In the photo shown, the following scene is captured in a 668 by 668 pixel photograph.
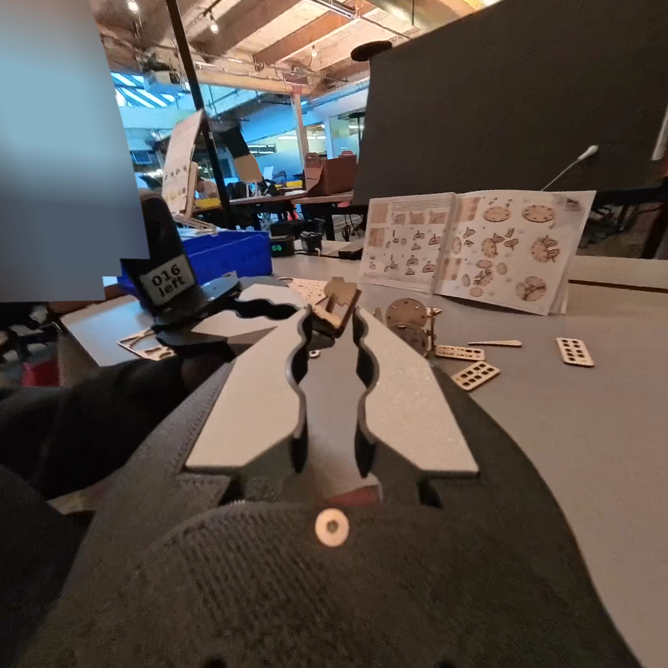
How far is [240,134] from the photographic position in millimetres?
2519

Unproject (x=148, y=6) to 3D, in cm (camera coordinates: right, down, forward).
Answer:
(-268.1, -472.7, 404.9)

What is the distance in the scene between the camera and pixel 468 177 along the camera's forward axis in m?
0.472

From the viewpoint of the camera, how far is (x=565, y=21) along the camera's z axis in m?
0.386

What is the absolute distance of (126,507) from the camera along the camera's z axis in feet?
0.184

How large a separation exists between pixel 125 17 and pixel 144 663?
275.55 inches

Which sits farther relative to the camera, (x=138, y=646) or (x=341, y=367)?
(x=341, y=367)

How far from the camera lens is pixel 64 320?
60.2 cm

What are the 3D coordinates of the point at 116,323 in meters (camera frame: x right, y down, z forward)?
(-0.429, -0.021, 0.553)

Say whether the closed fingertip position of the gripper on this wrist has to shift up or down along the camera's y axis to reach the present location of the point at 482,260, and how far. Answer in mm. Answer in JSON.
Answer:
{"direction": "up", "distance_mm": 99}

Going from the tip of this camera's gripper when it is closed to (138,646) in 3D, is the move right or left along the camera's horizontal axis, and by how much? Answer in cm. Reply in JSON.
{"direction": "left", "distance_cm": 2.6}

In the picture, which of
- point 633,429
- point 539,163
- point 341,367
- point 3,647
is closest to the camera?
point 3,647

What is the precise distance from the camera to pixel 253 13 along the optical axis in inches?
174.58

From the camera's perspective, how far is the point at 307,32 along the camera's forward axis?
4.994 m

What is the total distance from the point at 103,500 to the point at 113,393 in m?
0.236

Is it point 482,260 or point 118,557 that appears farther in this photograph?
point 482,260

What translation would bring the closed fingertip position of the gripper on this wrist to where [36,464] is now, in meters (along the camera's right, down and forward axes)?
(-0.252, 0.125, 0.084)

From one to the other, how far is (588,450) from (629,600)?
0.098 m

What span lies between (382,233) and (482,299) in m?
0.238

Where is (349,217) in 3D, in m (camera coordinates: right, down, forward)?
(0.189, -1.428, 3.428)

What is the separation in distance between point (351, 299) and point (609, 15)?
0.572 m

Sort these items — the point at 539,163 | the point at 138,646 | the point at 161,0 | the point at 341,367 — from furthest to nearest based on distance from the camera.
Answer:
the point at 161,0 > the point at 539,163 > the point at 341,367 > the point at 138,646

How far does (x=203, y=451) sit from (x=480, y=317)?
432 millimetres

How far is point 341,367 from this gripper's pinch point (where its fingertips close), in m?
0.201

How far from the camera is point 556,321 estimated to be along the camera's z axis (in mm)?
381

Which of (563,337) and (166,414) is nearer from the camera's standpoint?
(166,414)

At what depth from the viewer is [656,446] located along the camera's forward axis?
0.214 m
